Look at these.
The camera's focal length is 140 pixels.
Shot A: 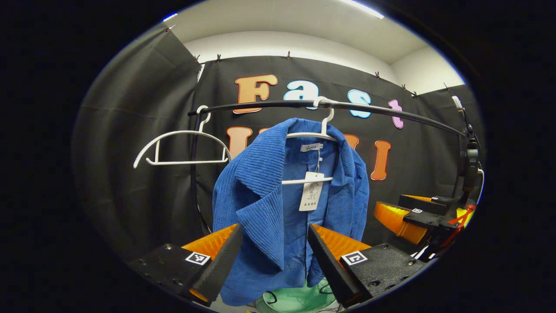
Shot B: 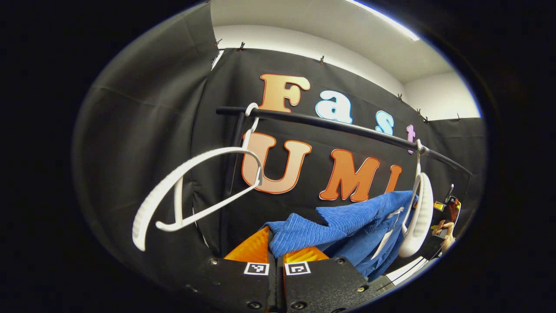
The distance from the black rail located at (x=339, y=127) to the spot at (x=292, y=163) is 48 cm.
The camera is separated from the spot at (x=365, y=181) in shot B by 70 cm.
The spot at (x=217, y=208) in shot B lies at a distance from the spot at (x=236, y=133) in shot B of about 15 cm.
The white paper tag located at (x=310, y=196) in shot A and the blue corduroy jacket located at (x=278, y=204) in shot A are 13 cm apart.
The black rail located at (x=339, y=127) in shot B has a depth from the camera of 21 cm.
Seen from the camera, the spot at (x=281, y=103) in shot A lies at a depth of 29 cm.
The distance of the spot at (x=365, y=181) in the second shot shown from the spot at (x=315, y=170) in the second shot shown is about 34 cm.
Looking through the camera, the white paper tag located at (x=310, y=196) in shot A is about 28 cm away.
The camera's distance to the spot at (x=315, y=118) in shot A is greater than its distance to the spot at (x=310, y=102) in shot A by 51 cm.
